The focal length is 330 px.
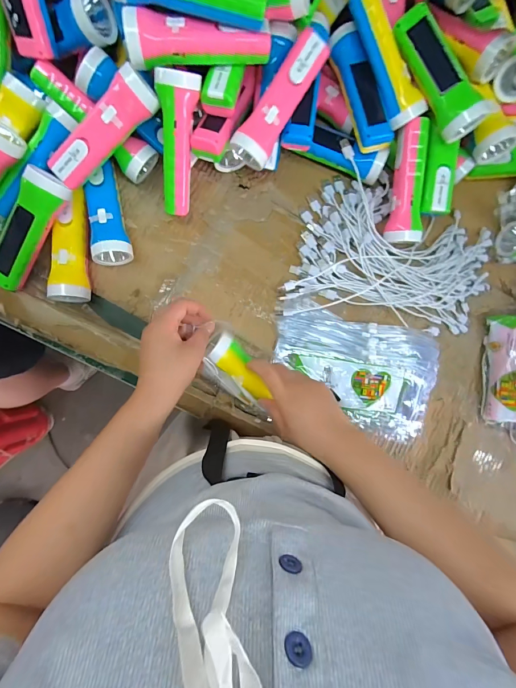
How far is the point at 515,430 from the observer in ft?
1.757

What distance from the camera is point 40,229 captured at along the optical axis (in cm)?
43.0

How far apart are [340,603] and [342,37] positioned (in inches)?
24.38

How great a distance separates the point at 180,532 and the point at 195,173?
48.3 cm

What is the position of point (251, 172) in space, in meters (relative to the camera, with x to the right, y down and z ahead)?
(-0.010, -0.265, 0.507)

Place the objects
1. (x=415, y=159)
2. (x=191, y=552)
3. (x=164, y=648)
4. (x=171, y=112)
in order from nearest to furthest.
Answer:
(x=164, y=648), (x=191, y=552), (x=171, y=112), (x=415, y=159)

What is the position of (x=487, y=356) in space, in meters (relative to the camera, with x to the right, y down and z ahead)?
(0.371, 0.020, 0.530)

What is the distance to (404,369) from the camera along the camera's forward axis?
501 millimetres

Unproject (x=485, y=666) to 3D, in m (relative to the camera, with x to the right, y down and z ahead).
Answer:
(0.105, 0.149, 0.152)

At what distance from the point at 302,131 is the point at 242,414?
402 millimetres

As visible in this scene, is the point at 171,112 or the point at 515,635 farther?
the point at 171,112

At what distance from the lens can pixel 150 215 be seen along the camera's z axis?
1.614 feet

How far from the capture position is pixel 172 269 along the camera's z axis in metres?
0.493

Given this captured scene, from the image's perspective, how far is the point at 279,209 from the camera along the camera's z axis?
505mm

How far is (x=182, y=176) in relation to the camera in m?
0.439

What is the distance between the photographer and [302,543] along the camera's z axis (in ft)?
0.630

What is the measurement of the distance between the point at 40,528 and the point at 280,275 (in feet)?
1.355

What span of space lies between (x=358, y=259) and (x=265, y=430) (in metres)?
0.287

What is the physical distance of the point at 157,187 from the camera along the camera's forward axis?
49.1 cm

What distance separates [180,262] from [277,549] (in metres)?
0.412

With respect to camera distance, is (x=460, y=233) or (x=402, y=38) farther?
(x=460, y=233)

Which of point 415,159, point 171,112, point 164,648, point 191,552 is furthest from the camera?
point 415,159
